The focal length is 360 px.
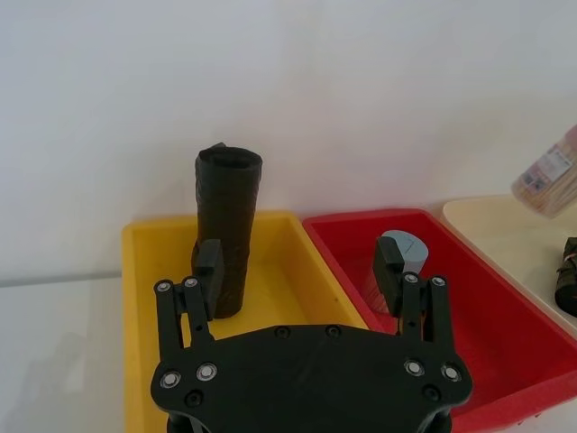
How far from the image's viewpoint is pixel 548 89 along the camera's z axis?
0.435 m

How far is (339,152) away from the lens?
0.396 m

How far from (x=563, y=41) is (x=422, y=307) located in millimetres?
433

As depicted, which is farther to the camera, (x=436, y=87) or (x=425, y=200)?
(x=425, y=200)

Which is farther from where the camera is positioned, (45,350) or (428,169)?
(428,169)

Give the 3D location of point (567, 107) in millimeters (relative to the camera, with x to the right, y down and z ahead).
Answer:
(367, -144, 461)

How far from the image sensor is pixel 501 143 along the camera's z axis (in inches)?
18.37

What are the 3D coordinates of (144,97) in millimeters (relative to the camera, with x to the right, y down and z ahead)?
(-126, -106, 311)

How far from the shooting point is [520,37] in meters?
0.379

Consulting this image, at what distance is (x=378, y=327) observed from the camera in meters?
0.301

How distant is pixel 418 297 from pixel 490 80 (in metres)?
0.367

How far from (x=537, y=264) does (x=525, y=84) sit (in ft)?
0.984

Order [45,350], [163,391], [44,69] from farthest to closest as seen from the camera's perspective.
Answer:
[45,350] > [44,69] > [163,391]

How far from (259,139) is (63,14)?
0.186 meters

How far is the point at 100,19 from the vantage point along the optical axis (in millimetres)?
267

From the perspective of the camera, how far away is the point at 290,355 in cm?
11.1

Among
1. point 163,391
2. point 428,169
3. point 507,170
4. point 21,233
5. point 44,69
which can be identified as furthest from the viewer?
point 507,170

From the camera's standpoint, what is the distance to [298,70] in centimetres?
32.8

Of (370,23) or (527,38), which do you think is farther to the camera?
(527,38)

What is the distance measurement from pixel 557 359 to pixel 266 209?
13.00 inches

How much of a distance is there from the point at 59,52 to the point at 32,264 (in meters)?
0.223

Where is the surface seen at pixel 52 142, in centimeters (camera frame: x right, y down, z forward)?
(-20.8, -6.6, 31.1)

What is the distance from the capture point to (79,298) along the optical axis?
367 mm
